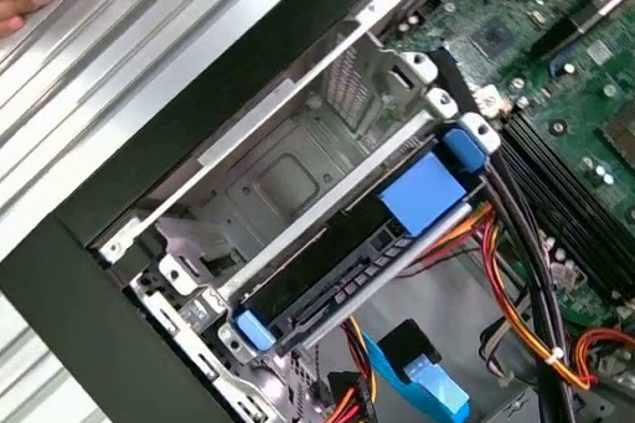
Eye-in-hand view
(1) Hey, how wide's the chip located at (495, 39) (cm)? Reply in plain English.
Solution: About 2.3 centimeters.
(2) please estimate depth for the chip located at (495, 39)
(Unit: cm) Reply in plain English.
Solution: Roughly 31.4 centimeters from the viewpoint.
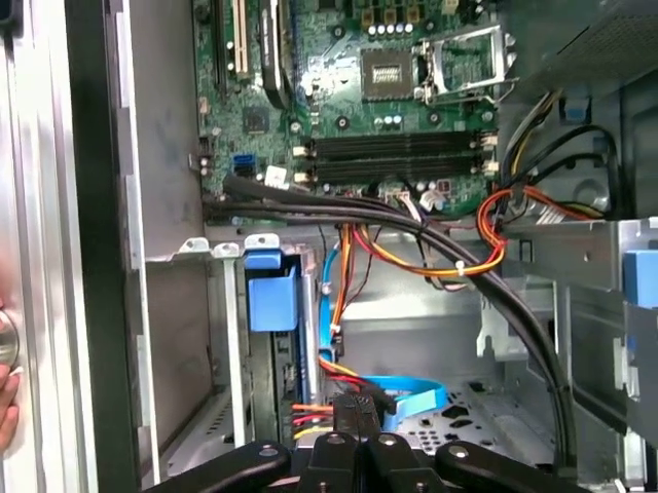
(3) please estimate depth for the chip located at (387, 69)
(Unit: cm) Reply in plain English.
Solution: Roughly 33.1 centimeters from the viewpoint.
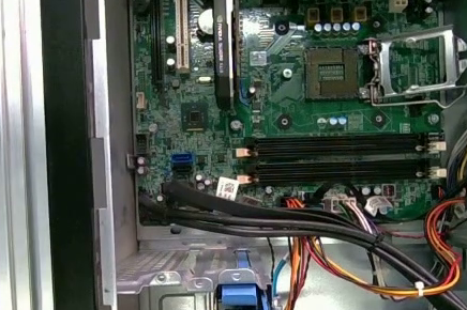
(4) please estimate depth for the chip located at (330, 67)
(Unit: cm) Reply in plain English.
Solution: Roughly 33.4 centimeters from the viewpoint.
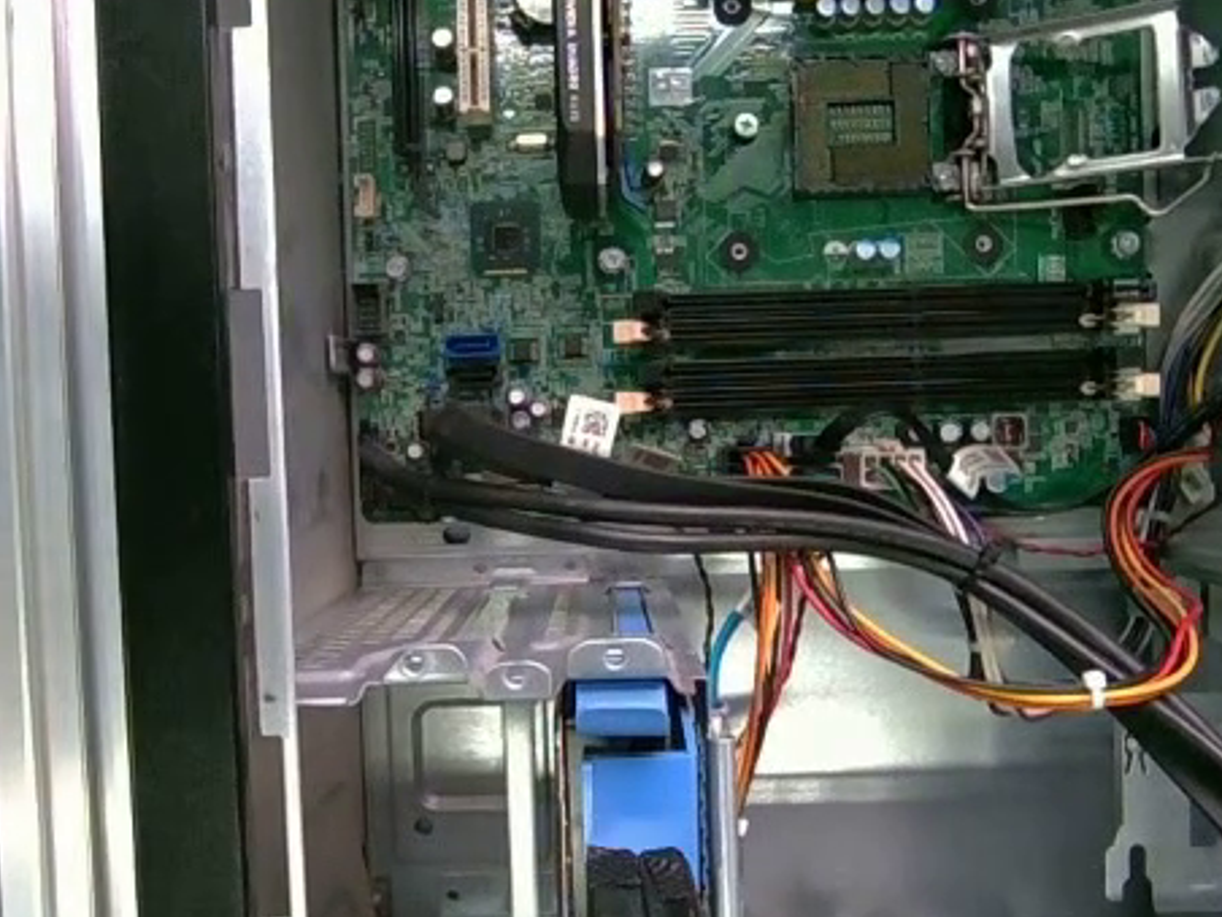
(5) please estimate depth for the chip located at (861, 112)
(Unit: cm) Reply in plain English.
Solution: Roughly 32.4 centimeters from the viewpoint.
